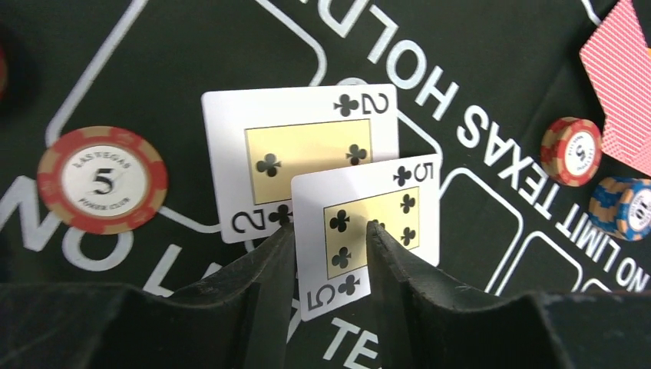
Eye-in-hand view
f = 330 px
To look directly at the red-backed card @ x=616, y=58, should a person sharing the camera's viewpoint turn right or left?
Right.
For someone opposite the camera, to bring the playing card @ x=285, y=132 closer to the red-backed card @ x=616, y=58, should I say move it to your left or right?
Left.
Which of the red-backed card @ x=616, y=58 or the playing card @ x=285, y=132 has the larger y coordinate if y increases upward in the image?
The red-backed card.
